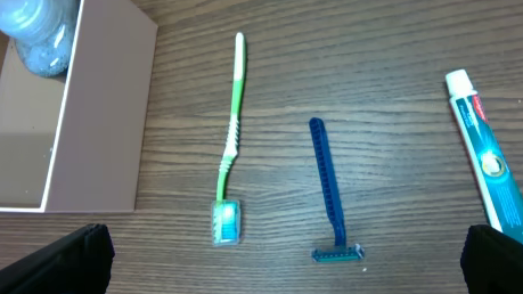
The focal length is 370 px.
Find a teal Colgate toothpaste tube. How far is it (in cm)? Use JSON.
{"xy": [506, 209], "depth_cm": 26.2}
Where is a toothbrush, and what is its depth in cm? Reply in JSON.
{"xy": [225, 207], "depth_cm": 30.4}
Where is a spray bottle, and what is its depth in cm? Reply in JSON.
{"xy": [32, 6], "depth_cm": 24.9}
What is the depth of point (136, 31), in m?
0.340
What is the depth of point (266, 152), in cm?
32.3
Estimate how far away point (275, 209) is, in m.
0.309
